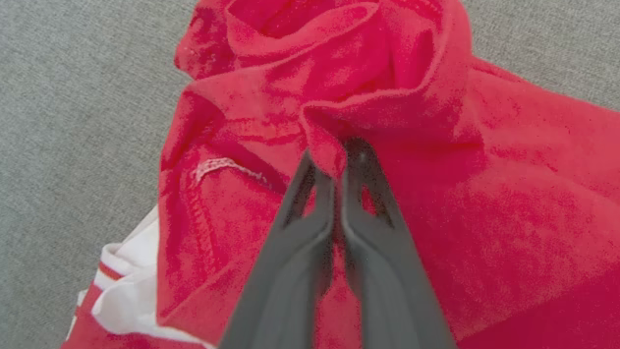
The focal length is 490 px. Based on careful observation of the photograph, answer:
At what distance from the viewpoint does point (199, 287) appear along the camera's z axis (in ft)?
0.469

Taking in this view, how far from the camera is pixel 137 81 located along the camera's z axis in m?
0.214

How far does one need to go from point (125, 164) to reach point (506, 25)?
0.167 m

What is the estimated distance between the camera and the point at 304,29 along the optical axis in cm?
14.9

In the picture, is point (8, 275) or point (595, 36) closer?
point (595, 36)

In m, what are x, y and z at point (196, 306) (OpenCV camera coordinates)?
(-0.031, 0.036, 0.139)

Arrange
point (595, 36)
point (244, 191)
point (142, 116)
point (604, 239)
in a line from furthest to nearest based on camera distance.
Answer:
point (142, 116) → point (595, 36) → point (244, 191) → point (604, 239)

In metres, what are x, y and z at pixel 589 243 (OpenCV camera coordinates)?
(0.075, 0.019, 0.125)

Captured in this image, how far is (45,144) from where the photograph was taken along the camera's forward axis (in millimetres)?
217

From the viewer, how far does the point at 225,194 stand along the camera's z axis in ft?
0.512

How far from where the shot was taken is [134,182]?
204 millimetres

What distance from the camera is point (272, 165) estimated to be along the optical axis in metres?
0.144

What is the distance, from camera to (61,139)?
21.6 centimetres

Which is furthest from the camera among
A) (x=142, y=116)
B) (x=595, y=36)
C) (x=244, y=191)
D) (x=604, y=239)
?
(x=142, y=116)

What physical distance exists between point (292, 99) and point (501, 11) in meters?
0.111

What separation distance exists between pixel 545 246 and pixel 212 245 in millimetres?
96

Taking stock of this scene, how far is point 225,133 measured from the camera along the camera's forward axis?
15.5 cm

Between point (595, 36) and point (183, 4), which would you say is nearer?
point (595, 36)

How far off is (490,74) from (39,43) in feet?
0.666

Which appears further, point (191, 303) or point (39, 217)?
point (39, 217)

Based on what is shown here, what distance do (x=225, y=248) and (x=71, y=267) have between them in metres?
0.088

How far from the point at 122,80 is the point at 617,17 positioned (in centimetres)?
21.1

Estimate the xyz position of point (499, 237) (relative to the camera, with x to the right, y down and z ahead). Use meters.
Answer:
(0.051, 0.017, 0.127)
